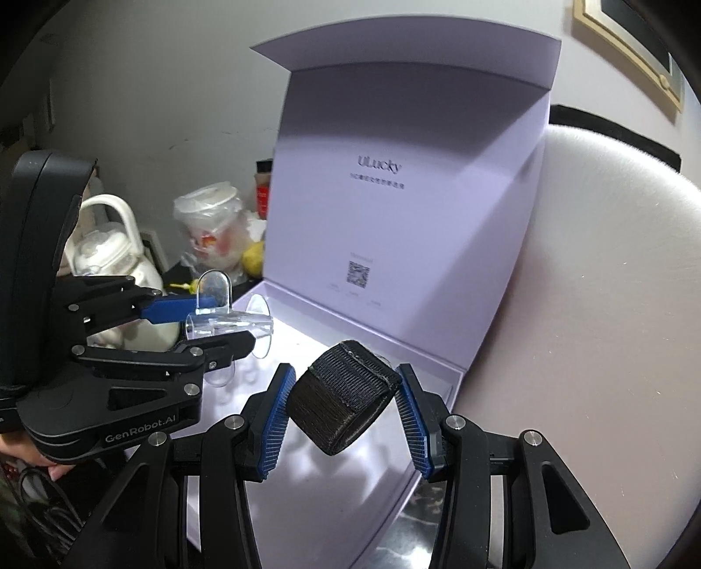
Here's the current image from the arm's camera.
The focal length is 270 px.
(1) So how far away from us is the point at (326, 90) in this picture? In m, please. A rough figure will do. Number only.
Solution: 0.18
(2) Which has the larger distance to the camera, the point at (540, 347) or the point at (451, 360)?
Solution: point at (451, 360)
(3) How far away from the viewer does the point at (292, 293) sit? In m, please. A rough figure will do. Number only.
Solution: 0.27
(4) Which is closer to the camera if you compare the point at (460, 115) and the point at (552, 276)?
Solution: point at (552, 276)
(5) i need the depth for the point at (492, 191)
In m, please. A rough figure will do. Number only.
Solution: 0.15
